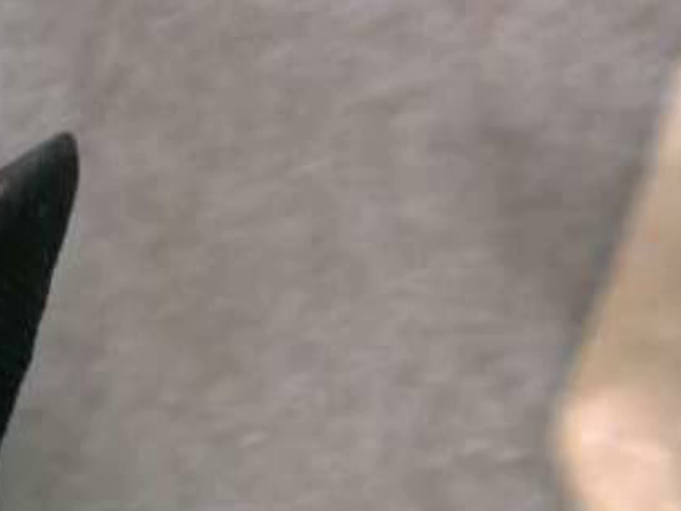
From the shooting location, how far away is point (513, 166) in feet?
0.929

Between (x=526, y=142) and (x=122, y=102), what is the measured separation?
0.159 metres

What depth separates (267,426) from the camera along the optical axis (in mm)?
301

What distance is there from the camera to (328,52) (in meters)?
0.294

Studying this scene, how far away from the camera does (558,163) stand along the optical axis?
28.0 cm

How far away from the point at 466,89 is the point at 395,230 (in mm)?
47

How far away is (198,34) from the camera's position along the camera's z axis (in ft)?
1.003

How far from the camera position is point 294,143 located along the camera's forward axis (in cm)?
29.7

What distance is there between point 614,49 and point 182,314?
7.02 inches

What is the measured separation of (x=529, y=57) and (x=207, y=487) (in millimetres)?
171

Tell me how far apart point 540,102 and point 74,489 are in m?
0.211

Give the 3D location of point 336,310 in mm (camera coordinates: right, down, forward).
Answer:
(-2, 15, 295)

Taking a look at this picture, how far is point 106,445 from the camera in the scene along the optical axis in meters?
0.313

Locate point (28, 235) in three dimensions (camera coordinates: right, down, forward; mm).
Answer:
(-41, -2, 103)

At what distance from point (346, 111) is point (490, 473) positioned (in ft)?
0.368

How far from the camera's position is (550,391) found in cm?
28.1

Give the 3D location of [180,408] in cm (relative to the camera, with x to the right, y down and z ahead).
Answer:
(-6.2, 4.3, 30.7)

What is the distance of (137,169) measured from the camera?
0.311m
